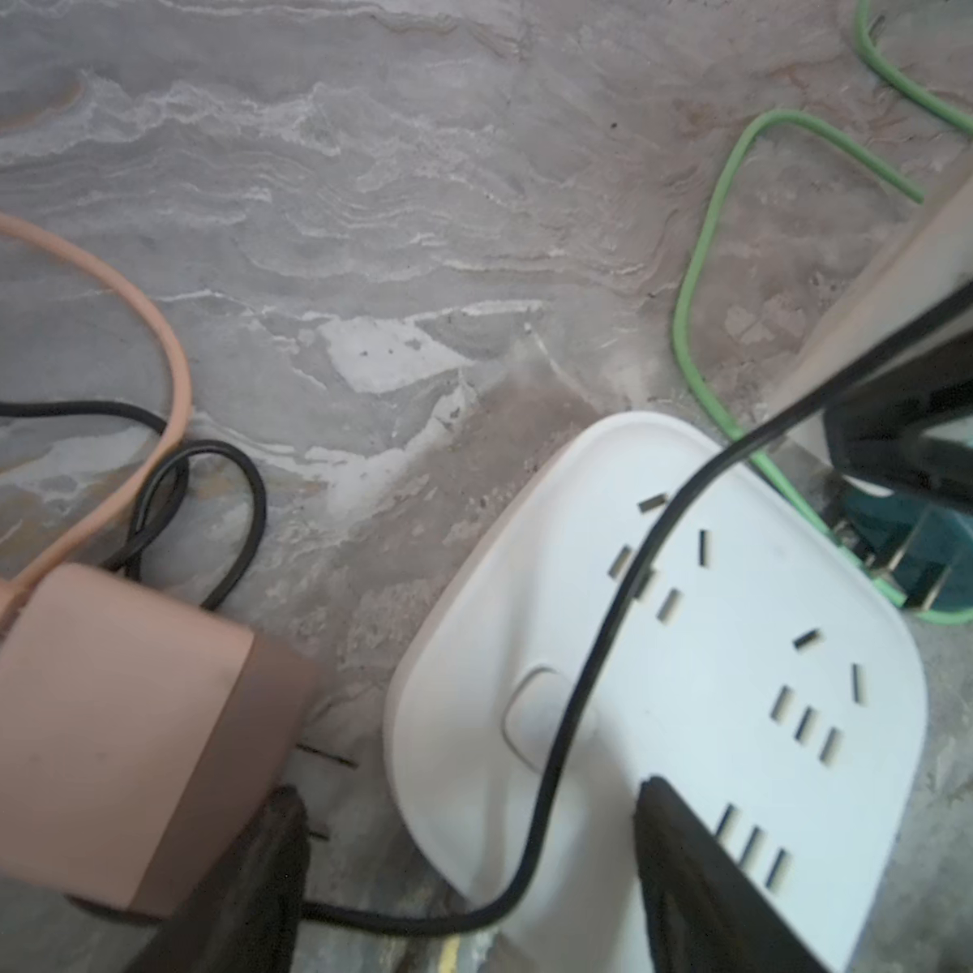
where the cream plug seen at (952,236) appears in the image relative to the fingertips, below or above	above
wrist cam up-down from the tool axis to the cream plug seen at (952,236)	0.084 m up
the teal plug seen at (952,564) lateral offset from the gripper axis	0.128 m to the right
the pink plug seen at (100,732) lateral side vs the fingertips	left
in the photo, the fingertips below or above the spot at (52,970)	above
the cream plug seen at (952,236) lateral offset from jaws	0.077 m to the right
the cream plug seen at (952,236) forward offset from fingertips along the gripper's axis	0.031 m
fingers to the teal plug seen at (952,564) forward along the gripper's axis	0.057 m
